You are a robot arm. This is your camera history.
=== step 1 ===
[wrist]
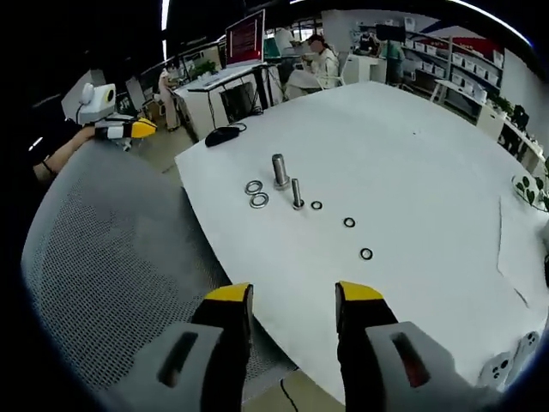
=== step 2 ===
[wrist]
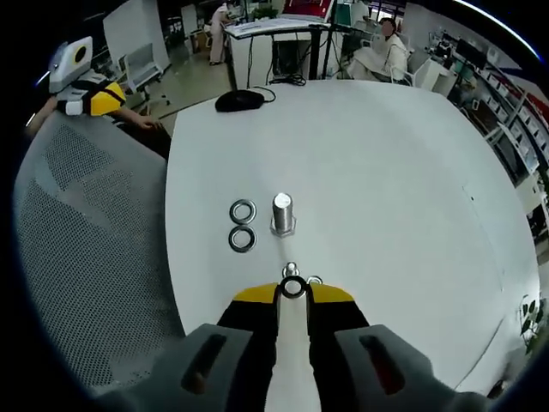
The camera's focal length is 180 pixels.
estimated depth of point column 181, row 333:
0.172 m
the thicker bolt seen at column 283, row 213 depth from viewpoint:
0.173 m
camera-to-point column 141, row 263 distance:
0.186 m
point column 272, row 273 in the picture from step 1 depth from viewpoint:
0.234 m
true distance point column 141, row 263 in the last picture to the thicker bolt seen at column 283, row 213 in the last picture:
0.216 m
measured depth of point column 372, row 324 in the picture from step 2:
0.167 m
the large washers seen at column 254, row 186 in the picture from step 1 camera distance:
0.349 m
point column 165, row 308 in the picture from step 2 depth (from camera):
0.183 m
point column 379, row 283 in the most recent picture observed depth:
0.192 m
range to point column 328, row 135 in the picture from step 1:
0.441 m
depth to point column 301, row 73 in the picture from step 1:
1.924 m
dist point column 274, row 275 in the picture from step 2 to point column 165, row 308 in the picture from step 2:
0.170 m
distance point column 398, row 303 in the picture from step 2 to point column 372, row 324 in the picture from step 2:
0.045 m
